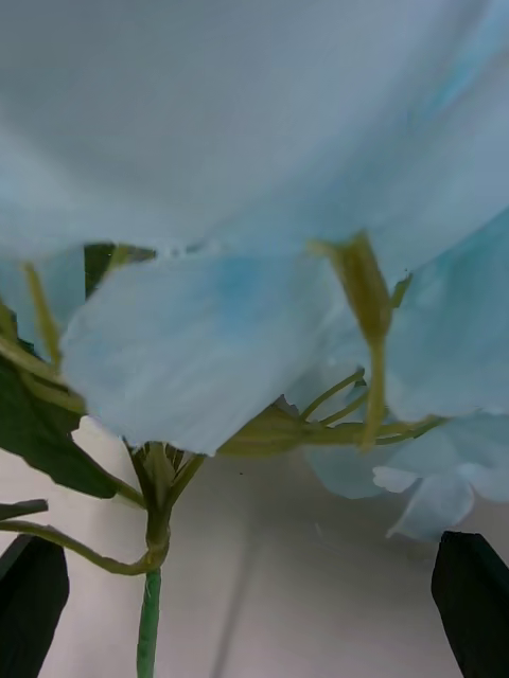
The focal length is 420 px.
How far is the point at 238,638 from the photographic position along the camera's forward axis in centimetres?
12.5

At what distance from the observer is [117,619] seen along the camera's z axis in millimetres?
138

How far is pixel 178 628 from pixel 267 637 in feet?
0.095

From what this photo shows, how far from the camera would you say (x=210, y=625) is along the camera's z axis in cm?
12.8

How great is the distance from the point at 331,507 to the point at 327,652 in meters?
0.041

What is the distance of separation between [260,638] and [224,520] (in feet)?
0.117

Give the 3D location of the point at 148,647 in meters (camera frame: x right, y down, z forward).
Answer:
(-0.032, 0.095, 0.126)

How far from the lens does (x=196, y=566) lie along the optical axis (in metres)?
0.130

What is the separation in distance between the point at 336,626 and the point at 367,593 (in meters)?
0.013

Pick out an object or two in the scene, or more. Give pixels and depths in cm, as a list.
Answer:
- thin green stem (148, 625): 12.6 cm

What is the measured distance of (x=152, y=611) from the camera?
126mm

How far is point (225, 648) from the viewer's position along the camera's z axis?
12.6cm

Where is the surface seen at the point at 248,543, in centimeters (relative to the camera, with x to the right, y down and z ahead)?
(-0.1, 6.3, 12.6)

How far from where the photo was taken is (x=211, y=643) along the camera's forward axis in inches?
5.00

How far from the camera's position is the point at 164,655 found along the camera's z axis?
0.131m
